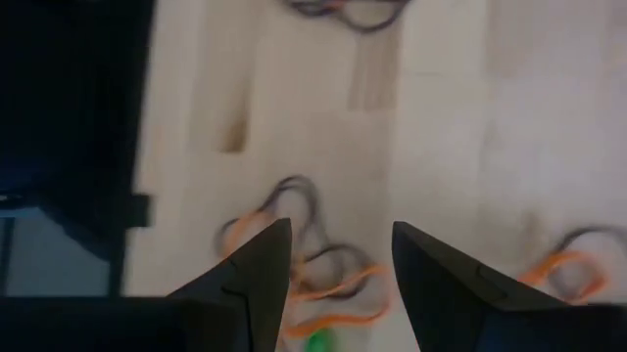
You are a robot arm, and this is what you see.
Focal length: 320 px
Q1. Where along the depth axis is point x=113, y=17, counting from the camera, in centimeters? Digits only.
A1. 25

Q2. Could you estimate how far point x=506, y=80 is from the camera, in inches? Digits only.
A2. 6

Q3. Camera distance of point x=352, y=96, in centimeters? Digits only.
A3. 19

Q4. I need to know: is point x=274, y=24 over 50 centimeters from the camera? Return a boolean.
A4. False

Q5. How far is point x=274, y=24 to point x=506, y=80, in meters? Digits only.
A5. 0.14

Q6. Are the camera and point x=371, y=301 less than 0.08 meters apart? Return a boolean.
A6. False

